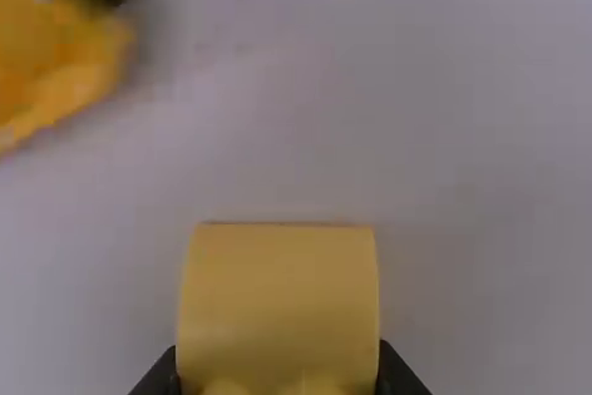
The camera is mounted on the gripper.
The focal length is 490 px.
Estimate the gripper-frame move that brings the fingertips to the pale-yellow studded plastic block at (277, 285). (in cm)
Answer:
left: 0.0, up: 2.5 and back: 0.6
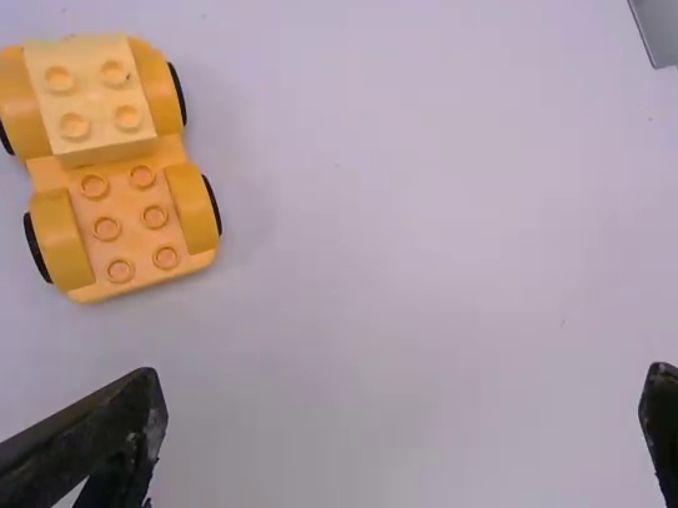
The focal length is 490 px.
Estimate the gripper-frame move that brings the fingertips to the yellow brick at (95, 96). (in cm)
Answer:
left: 10.4, up: 3.7 and forward: 9.3
